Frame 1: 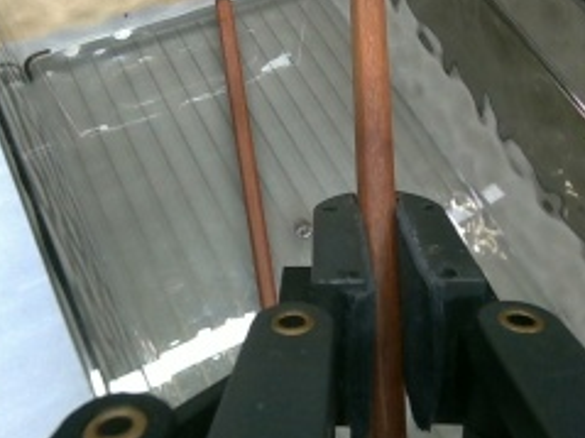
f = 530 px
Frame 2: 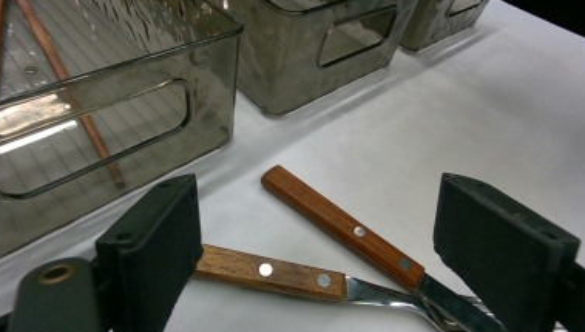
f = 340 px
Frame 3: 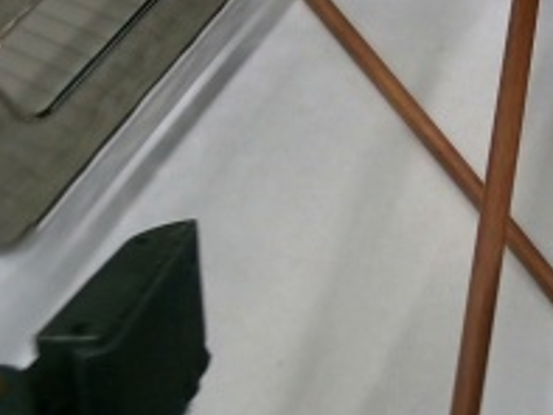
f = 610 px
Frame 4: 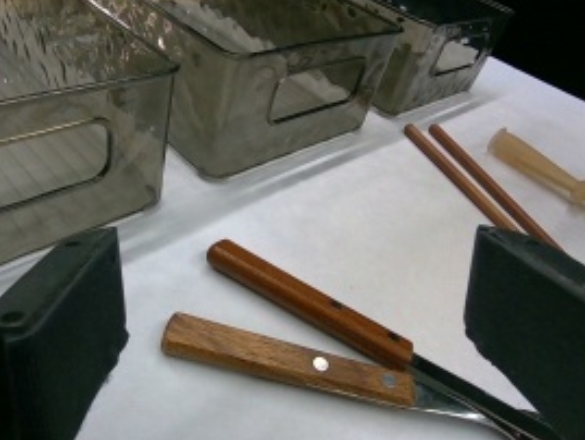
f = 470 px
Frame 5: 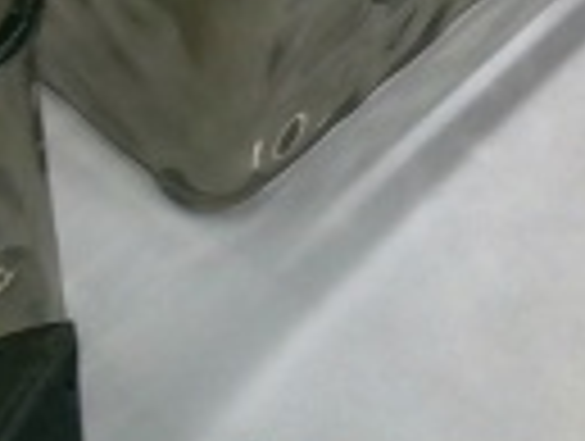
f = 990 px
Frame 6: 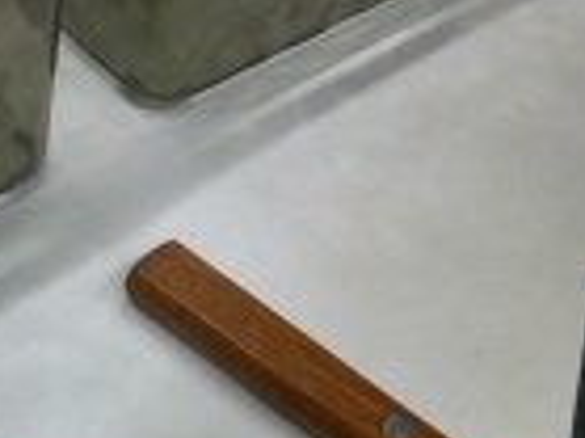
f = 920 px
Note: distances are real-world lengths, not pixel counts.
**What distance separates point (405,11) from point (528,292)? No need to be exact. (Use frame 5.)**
Approx. 55 millimeters

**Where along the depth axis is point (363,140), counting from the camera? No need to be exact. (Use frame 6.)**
Approx. 247 millimeters

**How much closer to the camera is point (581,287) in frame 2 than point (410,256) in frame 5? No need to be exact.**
117 millimeters

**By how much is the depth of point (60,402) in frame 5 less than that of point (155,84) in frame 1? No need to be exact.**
152 millimeters

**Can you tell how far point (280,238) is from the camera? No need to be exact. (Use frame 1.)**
Approx. 210 millimeters

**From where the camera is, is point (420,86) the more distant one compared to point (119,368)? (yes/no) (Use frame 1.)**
Yes

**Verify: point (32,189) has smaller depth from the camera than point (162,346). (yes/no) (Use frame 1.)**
Yes

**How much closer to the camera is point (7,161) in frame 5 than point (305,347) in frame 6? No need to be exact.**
75 millimeters

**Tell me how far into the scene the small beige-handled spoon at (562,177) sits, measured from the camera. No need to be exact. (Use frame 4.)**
Approx. 371 millimeters

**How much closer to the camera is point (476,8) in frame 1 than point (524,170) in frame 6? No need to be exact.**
75 millimeters

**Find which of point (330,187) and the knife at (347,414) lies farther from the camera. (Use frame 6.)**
Point (330,187)

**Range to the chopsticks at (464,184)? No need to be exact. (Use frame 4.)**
Approx. 334 millimeters

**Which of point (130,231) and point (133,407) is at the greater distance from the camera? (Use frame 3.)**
Point (130,231)

